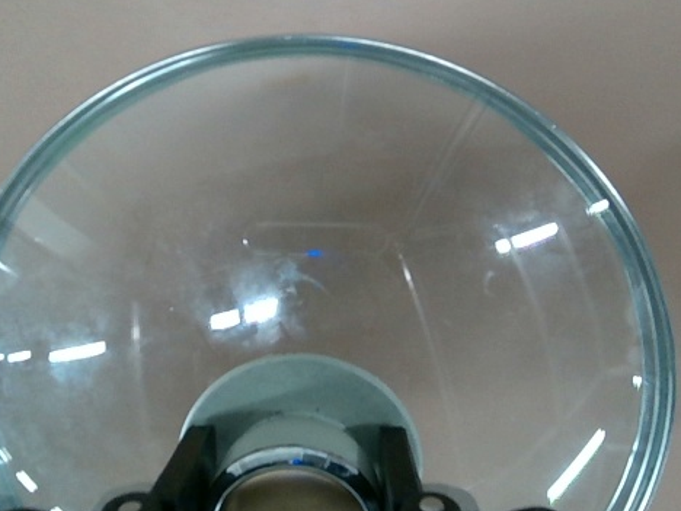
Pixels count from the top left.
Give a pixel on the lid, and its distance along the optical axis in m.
x=297, y=251, 0.282 metres

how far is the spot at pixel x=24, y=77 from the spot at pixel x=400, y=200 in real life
0.268 metres

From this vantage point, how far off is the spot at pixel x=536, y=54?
0.367 metres

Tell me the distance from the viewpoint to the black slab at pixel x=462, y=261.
There isn't a black slab in this view.

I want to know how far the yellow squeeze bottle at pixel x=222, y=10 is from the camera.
I don't see a yellow squeeze bottle.

